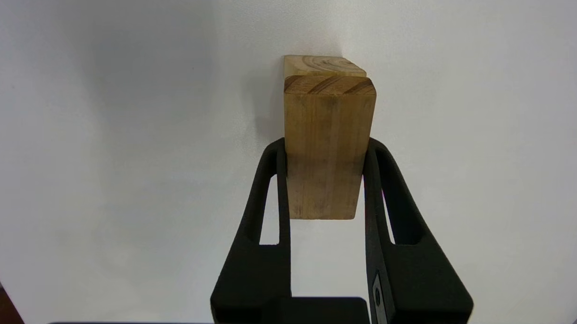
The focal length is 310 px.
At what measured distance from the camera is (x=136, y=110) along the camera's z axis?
17.0 cm

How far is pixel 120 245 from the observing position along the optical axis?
205 mm

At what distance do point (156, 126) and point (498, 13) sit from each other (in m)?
0.22

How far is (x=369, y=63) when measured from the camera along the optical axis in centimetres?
18.0

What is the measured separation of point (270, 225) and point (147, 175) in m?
0.09

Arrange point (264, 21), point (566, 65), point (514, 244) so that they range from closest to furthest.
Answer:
1. point (264, 21)
2. point (566, 65)
3. point (514, 244)

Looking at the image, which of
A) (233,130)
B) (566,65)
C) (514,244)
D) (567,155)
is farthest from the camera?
(514,244)

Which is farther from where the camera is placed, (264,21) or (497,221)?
(497,221)

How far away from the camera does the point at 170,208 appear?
20.3cm

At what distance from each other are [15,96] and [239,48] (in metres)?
0.11

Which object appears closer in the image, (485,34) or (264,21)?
(264,21)

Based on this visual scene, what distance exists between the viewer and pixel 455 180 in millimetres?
245

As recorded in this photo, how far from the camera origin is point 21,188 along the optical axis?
175mm

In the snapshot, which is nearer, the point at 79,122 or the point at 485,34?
the point at 79,122

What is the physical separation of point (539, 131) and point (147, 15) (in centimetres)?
29.1

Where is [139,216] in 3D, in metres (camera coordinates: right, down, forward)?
(-0.098, 0.036, 0.201)

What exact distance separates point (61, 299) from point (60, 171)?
0.333 feet

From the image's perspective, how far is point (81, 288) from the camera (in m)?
0.21

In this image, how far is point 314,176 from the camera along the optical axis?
13.7 centimetres

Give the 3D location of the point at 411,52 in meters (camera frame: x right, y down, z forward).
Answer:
(0.076, -0.068, 0.187)

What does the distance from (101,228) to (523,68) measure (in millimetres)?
307

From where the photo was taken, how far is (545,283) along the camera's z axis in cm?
34.8

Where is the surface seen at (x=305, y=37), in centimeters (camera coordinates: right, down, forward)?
(1.0, -7.1, 17.2)
